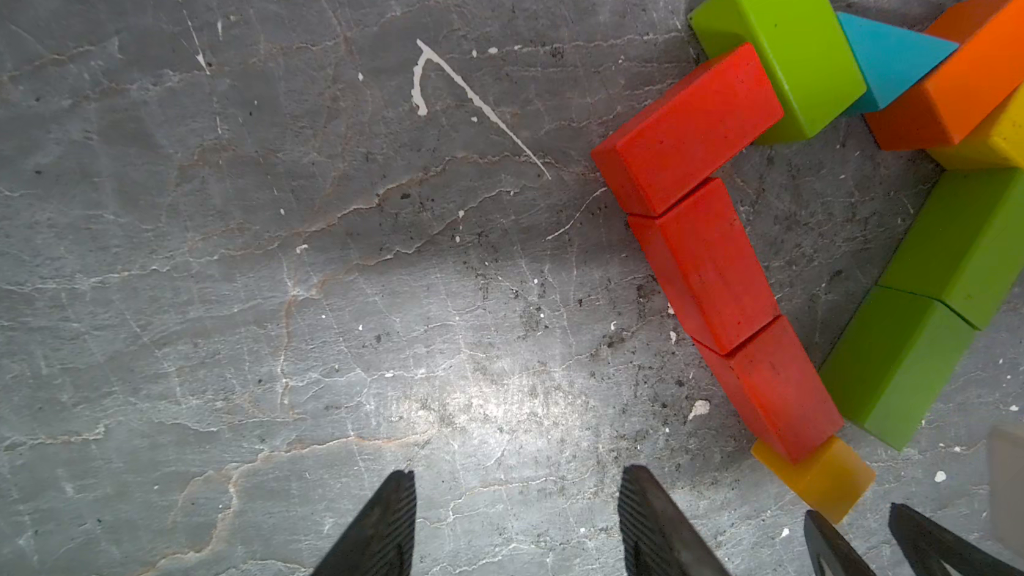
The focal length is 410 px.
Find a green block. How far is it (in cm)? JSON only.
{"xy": [782, 34], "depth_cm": 14.4}
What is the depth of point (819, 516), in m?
0.175
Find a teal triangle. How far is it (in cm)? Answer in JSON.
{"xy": [886, 59], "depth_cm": 15.2}
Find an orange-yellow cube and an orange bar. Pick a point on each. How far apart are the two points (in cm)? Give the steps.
Orange-yellow cube: pixel (821, 476), depth ~ 17.7 cm
Orange bar: pixel (973, 66), depth ~ 15.8 cm
Gap across the image ~ 16.3 cm
Depth gap = 17.7 - 15.8 = 1.9 cm
Straight-line distance = sqrt(gap across the image**2 + depth gap**2) = sqrt(16.3**2 + 1.9**2) = 16.4 cm
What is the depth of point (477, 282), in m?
0.172
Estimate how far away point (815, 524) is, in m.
0.171
